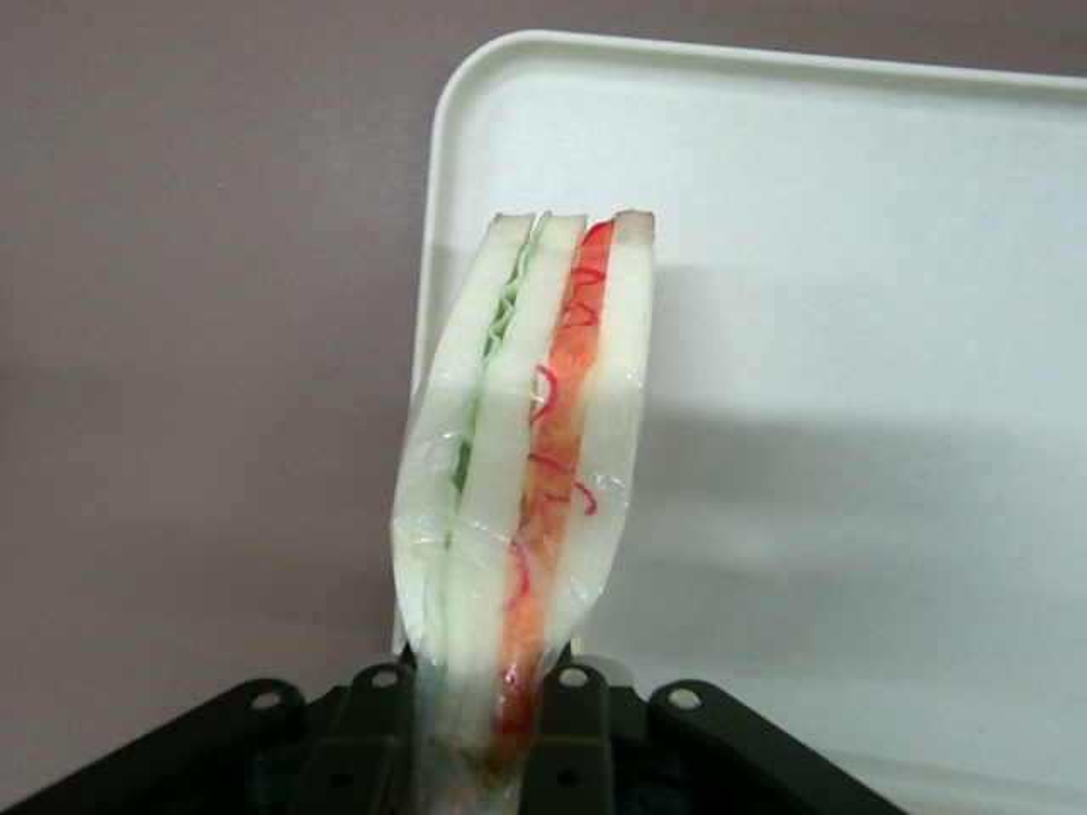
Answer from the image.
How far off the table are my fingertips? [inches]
Roughly 3.7 inches

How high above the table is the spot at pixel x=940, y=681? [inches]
Roughly 0.0 inches

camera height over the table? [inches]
Roughly 9.6 inches

